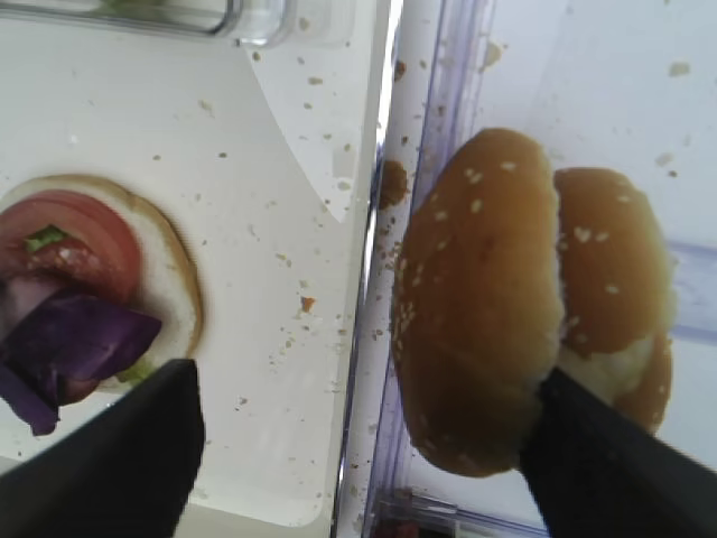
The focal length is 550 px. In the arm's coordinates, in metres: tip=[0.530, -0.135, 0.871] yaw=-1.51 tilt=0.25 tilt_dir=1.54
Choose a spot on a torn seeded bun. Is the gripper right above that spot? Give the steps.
Torn seeded bun: at (476, 313)
Spot straight below the gripper: (422, 253)
Gap right in the image ~ 0.022 m
Gap up in the image ~ 0.023 m, ignoring height (the point only appears below the landing spot because of the viewpoint)
Image right, in the arm's axes = (cos(yaw), sin(yaw)) = (cos(-1.51), sin(-1.51)) = (0.061, -0.998)
Image up, in the arm's axes = (-sin(yaw), cos(yaw)) = (0.998, 0.061)
Move = gap right * image right + gap up * image up = 0.022 * (0.061, -0.998) + 0.023 * (0.998, 0.061) = (0.024, -0.021) m
New position = tip + move = (0.530, -0.135) + (0.024, -0.021) = (0.554, -0.156) m
Distance to move = sqrt(0.024**2 + (-0.021)**2) = 0.032 m
Lined up (within 0.02 m)? 0.032 >= 0.02, so no
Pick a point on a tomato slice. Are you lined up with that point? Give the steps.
Tomato slice: at (101, 257)
Spot straight below the gripper: (422, 253)
Gap right in the image ~ -0.115 m
Gap up in the image ~ -0.001 m
Image right, in the arm's axes = (cos(yaw), sin(yaw)) = (cos(-1.51), sin(-1.51)) = (0.061, -0.998)
Image up, in the arm's axes = (-sin(yaw), cos(yaw)) = (0.998, 0.061)
Move = gap right * image right + gap up * image up = -0.115 * (0.061, -0.998) + (-0.001) * (0.998, 0.061) = (-0.008, 0.115) m
New position = tip + move = (0.530, -0.135) + (-0.008, 0.115) = (0.522, -0.020) m
Distance to move = sqrt((-0.008)**2 + 0.115**2) = 0.115 m
Lined up (within 0.02 m)? 0.115 >= 0.02, so no
